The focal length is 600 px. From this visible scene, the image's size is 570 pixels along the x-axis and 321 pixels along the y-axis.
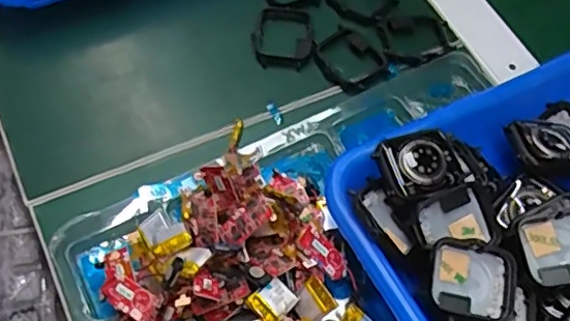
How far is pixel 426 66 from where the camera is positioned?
1.250 feet

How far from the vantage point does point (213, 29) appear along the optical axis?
396 millimetres

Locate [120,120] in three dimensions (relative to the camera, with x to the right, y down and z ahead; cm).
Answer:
(-9.8, -2.4, 36.2)

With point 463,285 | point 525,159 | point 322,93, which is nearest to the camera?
point 463,285

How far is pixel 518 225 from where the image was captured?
291 mm

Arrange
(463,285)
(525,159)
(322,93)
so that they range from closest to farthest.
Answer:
1. (463,285)
2. (525,159)
3. (322,93)

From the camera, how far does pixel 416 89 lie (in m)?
0.378

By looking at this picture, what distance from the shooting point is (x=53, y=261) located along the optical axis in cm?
30.7

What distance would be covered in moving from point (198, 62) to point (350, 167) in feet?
0.447

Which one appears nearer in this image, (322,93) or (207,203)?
(207,203)

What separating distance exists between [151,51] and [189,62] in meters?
0.026

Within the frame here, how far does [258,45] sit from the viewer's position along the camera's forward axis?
0.388 meters

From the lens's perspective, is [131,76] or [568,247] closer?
[568,247]

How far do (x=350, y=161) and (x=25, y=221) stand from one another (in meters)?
0.715

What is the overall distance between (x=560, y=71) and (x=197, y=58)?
222 mm

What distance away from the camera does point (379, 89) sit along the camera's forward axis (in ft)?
1.206

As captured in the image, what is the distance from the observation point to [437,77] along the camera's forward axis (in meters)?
0.382

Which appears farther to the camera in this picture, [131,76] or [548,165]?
[131,76]

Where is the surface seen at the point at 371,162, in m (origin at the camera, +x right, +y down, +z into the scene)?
(0.045, 0.001, 0.307)

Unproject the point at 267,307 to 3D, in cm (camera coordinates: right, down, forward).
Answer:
(-0.8, 6.9, 27.9)

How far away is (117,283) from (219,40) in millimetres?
178

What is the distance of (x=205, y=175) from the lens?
0.296 m

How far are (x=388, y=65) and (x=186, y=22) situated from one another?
0.136 m
